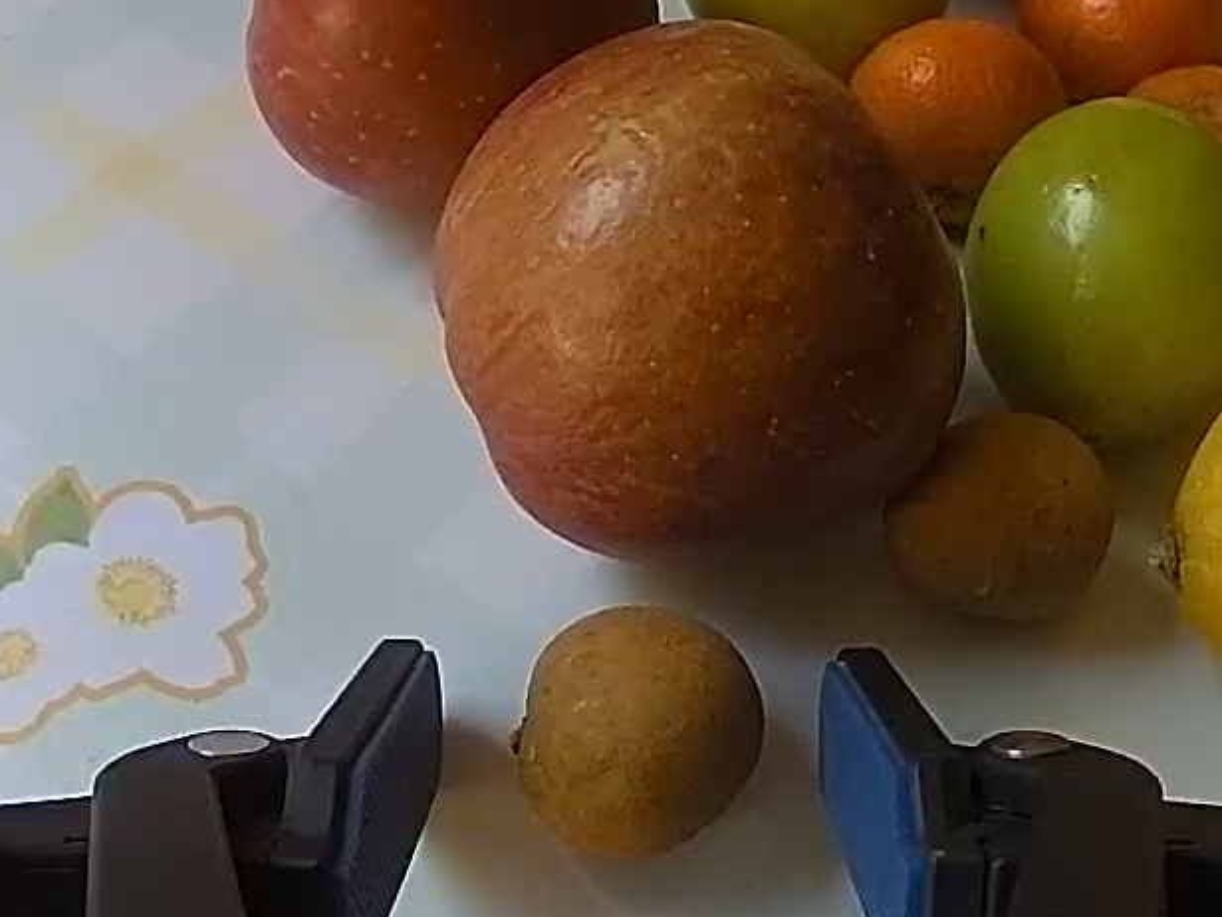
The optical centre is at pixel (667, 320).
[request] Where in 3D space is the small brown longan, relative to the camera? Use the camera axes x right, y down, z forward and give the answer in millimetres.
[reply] (1, 41, 137)
